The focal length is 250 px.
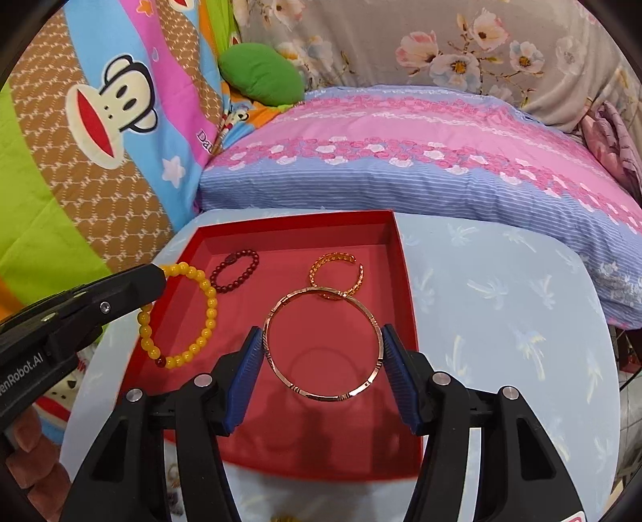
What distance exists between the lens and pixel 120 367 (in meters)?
0.213

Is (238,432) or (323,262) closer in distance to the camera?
(238,432)

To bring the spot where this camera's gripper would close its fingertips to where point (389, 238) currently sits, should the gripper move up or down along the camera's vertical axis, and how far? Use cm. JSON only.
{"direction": "up", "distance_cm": 7.1}

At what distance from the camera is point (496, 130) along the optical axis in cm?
47.0

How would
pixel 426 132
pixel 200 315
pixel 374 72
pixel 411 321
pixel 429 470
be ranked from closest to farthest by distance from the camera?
pixel 429 470 → pixel 411 321 → pixel 200 315 → pixel 426 132 → pixel 374 72

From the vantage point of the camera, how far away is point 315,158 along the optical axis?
15.41 inches

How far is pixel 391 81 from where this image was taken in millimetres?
787

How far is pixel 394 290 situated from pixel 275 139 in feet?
1.470

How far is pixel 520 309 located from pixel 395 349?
0.642 ft

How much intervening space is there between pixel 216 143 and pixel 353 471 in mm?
621

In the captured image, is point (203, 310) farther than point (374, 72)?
No

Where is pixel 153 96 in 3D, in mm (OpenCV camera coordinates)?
(-306, -315, 290)

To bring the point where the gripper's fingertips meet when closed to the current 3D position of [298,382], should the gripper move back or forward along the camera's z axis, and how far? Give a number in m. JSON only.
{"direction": "forward", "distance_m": 0.061}

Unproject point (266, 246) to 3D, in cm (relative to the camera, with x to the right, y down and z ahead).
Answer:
(-6.8, -2.9, 29.8)

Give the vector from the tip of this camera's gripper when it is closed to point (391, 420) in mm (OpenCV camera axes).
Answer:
(50, 75, 27)

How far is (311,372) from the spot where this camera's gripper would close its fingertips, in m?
0.083

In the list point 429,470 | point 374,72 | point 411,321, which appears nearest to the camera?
point 429,470

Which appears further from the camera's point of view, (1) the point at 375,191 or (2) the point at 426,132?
(2) the point at 426,132

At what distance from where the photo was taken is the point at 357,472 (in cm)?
13.3

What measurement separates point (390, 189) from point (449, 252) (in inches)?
5.37

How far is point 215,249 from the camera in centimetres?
30.8

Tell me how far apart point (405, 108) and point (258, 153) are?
1.552ft

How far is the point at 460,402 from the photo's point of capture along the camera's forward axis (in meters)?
0.061

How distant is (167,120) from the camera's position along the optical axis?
1.124 ft

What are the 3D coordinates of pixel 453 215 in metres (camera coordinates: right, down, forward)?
(0.194, -0.081, 0.325)

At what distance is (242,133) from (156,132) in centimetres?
28.0

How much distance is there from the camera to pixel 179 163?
378 millimetres
